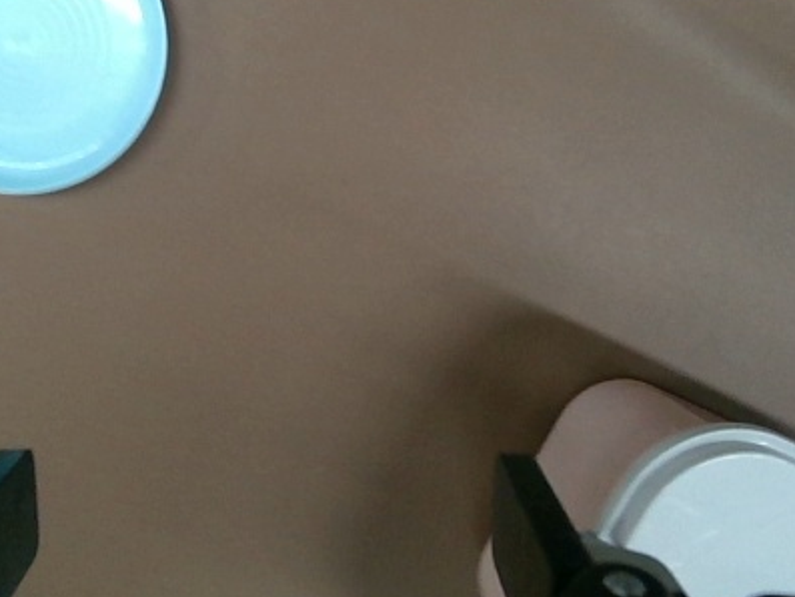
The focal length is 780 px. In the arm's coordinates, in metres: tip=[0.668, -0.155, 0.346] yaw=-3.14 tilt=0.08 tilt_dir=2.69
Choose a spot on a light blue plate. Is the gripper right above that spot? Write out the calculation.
Light blue plate: pixel (11, 39)
Spot straight below the gripper: (261, 235)
Error right in the image ~ -0.151 m
Error up in the image ~ 0.128 m
Image right, in the arm's axes = (cos(yaw), sin(yaw)) = (cos(-3.14), sin(-3.14)) = (-1.000, -0.002)
Image up, in the arm's axes = (-sin(yaw), cos(yaw)) = (0.002, -1.000)
Move = error right * image right + error up * image up = -0.151 * (-1.000, -0.002) + 0.128 * (0.002, -1.000) = (0.151, -0.128) m
Goal = tip + move = (0.668, -0.155) + (0.151, -0.128) = (0.819, -0.283) m
Length of the move = sqrt(0.151**2 + (-0.128)**2) = 0.198 m
Lined up (within 0.02 m)? 0.198 >= 0.02, so no
